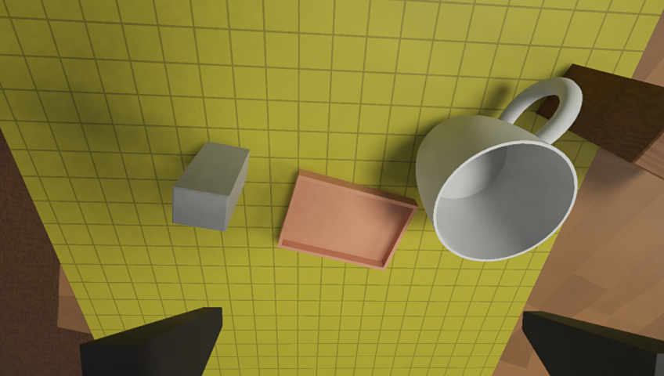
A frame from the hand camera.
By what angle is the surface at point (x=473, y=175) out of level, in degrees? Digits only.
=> 0
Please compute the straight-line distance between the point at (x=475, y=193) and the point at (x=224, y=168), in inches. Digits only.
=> 7.4
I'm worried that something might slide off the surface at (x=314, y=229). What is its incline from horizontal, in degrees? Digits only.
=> 0
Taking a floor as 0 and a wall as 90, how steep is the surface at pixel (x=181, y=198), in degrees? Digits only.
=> 0
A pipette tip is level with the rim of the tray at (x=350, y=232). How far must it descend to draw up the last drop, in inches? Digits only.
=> 0.3
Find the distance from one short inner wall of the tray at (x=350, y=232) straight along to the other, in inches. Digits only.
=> 3.5
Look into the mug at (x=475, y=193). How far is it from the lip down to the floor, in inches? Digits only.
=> 2.5
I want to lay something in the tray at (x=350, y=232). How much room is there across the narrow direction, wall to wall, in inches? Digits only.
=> 2.5
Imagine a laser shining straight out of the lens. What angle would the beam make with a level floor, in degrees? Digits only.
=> 61
